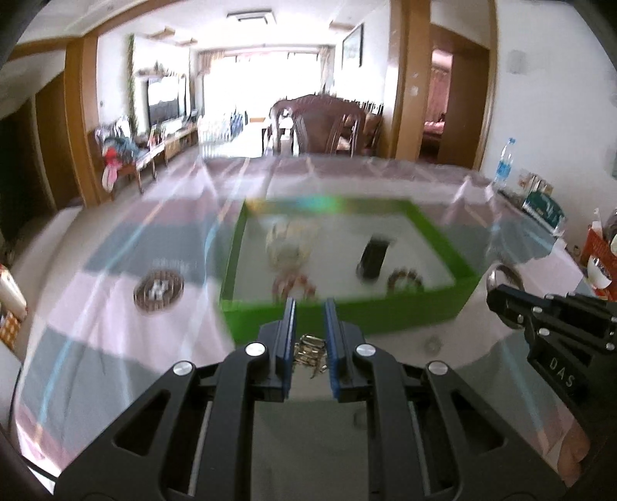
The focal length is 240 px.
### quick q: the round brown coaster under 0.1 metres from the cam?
no

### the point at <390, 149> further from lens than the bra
This photo doesn't show any bra.

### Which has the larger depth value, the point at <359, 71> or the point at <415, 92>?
The point at <359, 71>, by depth.

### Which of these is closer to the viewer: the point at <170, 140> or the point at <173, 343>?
The point at <173, 343> is in front.

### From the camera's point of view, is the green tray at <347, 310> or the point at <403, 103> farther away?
The point at <403, 103>, it's more distant.

